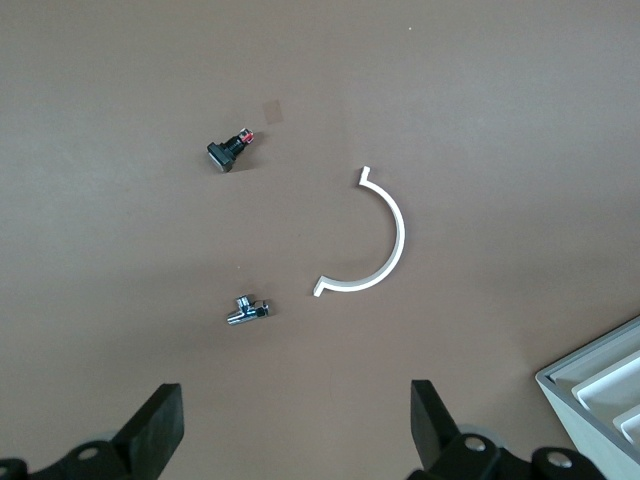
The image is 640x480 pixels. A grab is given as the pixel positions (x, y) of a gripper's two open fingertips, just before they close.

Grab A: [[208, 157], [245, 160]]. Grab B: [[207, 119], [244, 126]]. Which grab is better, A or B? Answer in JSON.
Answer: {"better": "A", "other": "slips"}

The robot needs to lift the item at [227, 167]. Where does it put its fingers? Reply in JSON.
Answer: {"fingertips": [[222, 135], [241, 169]]}

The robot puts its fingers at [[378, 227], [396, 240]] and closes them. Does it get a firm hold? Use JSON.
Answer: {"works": false, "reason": "finger_hits_object"}

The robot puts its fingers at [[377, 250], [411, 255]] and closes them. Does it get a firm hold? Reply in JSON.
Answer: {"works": true}

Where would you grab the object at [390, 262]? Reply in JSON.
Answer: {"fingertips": [[384, 248], [405, 256]]}

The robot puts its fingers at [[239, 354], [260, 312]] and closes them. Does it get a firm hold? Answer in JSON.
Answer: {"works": false, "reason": "finger_hits_object"}

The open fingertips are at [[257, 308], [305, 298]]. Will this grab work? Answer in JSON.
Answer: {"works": false, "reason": "finger_hits_object"}

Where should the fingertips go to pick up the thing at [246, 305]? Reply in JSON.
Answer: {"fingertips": [[224, 315], [273, 307]]}

